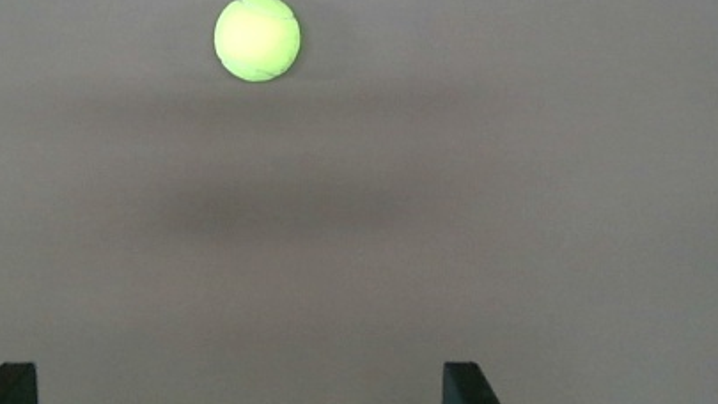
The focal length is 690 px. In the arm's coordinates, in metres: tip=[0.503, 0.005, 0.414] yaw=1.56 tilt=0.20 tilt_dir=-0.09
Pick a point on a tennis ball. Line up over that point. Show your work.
Tennis ball: pixel (257, 27)
Where the gripper would land: (278, 59)
Error right in the picture ≈ -0.014 m
Error up in the picture ≈ 0.024 m
Picture right, in the arm's axes = (cos(yaw), sin(yaw)) = (cos(1.56), sin(1.56)) = (0.011, 1.000)
Picture up, in the arm's axes = (-sin(yaw), cos(yaw)) = (-1.000, 0.011)
Move = error right · picture right + error up · picture up = -0.014 · (0.011, 1.000) + 0.024 · (-1.000, 0.011) = (-0.024, -0.014) m
New position = tip + move = (0.503, 0.005) + (-0.024, -0.014) = (0.479, -0.009) m
Length of the move = √((-0.024)² + (-0.014)²) = 0.028 m
Lined up already (within 0.02 m)? 0.028 ≥ 0.02, so no
